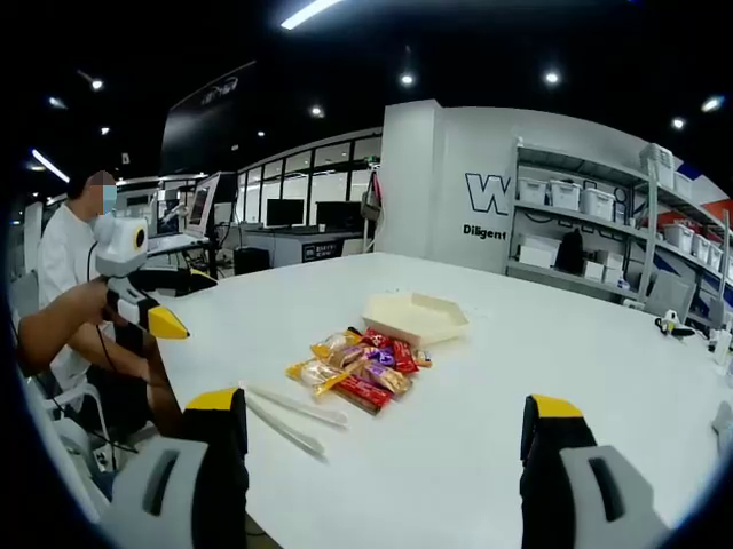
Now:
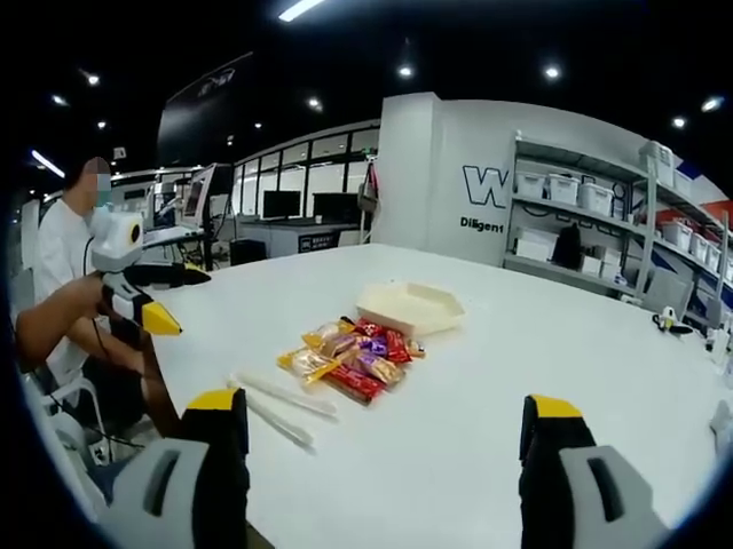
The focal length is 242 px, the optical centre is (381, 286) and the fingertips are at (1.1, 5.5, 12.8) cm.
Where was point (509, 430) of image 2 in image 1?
[512, 434]
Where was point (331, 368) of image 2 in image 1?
[341, 379]
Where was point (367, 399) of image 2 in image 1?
[376, 409]
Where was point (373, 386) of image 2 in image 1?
[382, 395]
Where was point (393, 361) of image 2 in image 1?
[401, 372]
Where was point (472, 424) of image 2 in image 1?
[477, 431]
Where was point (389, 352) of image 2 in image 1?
[397, 363]
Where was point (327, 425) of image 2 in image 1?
[337, 434]
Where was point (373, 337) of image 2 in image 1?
[381, 348]
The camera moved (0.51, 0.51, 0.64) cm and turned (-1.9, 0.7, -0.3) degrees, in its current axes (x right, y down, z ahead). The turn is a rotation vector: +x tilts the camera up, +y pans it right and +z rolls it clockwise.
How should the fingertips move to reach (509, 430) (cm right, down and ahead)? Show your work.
Match in image 1: (512, 434)
Lens distortion: too large to triangulate
Depth: about 19.5 cm
Right of the camera: about 13.5 cm
Down from the camera: about 15.2 cm
Offset = (right, down, depth) - fingertips = (13.5, 15.2, 19.5) - (1.1, 5.5, 12.8) = (12.4, 9.7, 6.7) cm
Between the fingers? no
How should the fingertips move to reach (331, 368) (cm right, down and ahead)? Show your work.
Match in image 1: (341, 379)
Lens distortion: small
Without the rotation = (341, 379) rotated by (1.9, -0.7, 0.3) degrees = (338, 370)
Shift in x = 338 - 331 = 7 px, too small to triangulate
Depth: about 26.6 cm
Right of the camera: about -5.8 cm
Down from the camera: about 9.6 cm
Offset = (right, down, depth) - fingertips = (-5.8, 9.6, 26.6) - (1.1, 5.5, 12.8) = (-6.9, 4.1, 13.8) cm
Between the fingers? no
